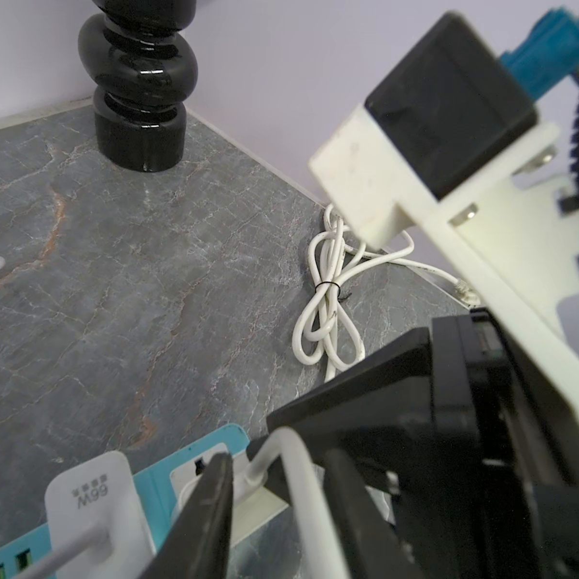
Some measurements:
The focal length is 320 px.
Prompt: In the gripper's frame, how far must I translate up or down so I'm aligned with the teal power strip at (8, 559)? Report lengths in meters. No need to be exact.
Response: 0.07 m down.

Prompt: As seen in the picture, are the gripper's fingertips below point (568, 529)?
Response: No.

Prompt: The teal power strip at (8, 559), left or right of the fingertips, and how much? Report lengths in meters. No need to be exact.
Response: 0.11 m left.

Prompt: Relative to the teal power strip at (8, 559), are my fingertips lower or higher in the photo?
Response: Higher.

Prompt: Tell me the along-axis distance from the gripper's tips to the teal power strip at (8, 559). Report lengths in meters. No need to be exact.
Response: Approximately 0.01 m.

